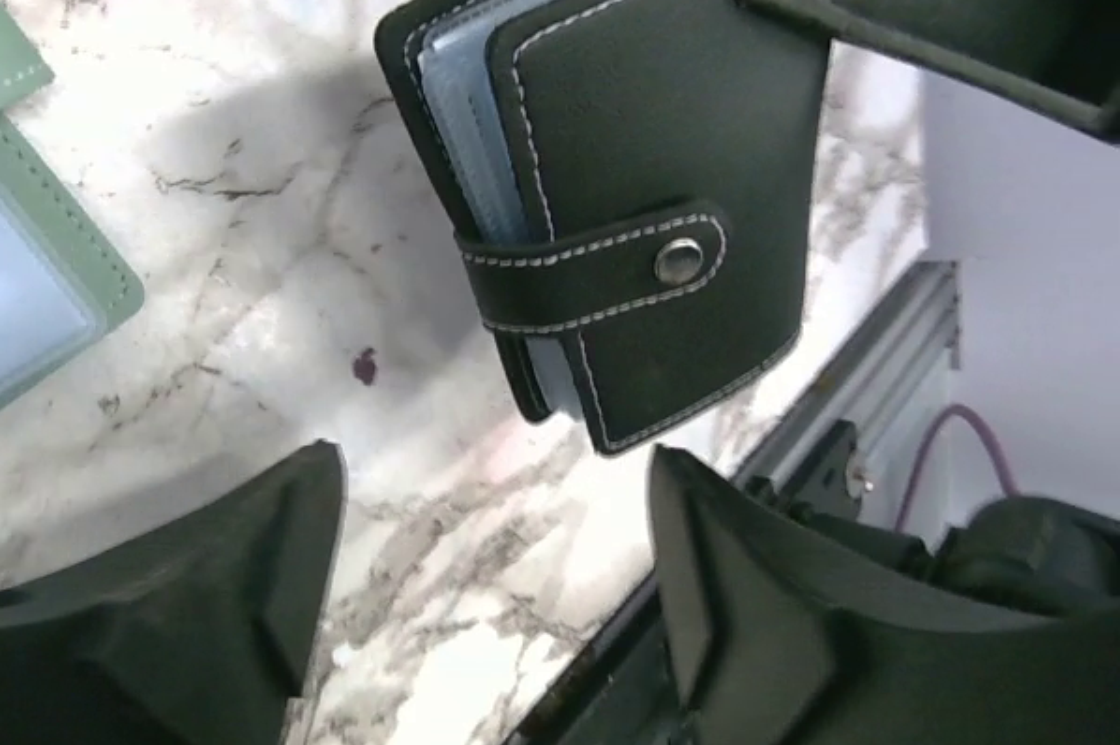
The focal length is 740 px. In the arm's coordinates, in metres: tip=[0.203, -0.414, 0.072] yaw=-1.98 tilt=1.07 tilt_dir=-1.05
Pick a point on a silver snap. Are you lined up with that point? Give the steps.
Silver snap: at (680, 259)
Going straight down, the gripper lands at: (343, 433)
Offset right in the picture ≈ 0.020 m
Offset up in the picture ≈ 0.041 m
Picture right, in the arm's axes = (cos(yaw), sin(yaw)) = (cos(-1.98), sin(-1.98)) = (-0.398, -0.917)
Picture up, in the arm's axes = (-sin(yaw), cos(yaw)) = (0.917, -0.398)
Move = offset right × picture right + offset up × picture up = 0.020 × (-0.398, -0.917) + 0.041 × (0.917, -0.398) = (0.030, -0.035) m
Goal = tip + move = (0.203, -0.414) + (0.030, -0.035) = (0.233, -0.449) m
Length of the move = √(0.030² + (-0.035)²) = 0.046 m
Lined up (within 0.02 m)? 0.046 ≥ 0.02, so no
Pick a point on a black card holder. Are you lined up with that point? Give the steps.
Black card holder: at (660, 109)
Going straight down, the gripper lands at: (343, 433)
Offset right in the picture ≈ 0.007 m
Offset up in the picture ≈ 0.066 m
Picture right, in the arm's axes = (cos(yaw), sin(yaw)) = (cos(-1.98), sin(-1.98)) = (-0.398, -0.917)
Picture up, in the arm's axes = (-sin(yaw), cos(yaw)) = (0.917, -0.398)
Move = offset right × picture right + offset up × picture up = 0.007 × (-0.398, -0.917) + 0.066 × (0.917, -0.398) = (0.058, -0.033) m
Goal = tip + move = (0.203, -0.414) + (0.058, -0.033) = (0.261, -0.447) m
Length of the move = √(0.058² + (-0.033)²) = 0.067 m
Lined up (within 0.02 m)? 0.067 ≥ 0.02, so no
